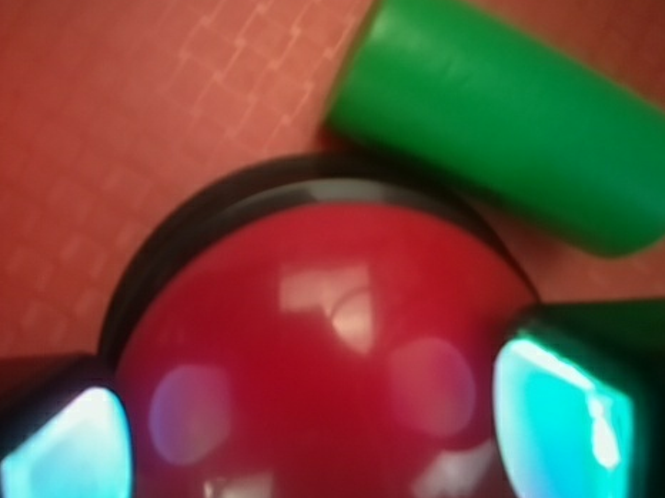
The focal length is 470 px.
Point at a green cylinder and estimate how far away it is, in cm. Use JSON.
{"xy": [517, 127], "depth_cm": 7.0}
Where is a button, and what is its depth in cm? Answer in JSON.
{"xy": [318, 394], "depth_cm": 6.6}
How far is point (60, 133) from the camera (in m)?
0.091
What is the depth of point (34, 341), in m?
0.092
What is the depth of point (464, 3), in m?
0.072
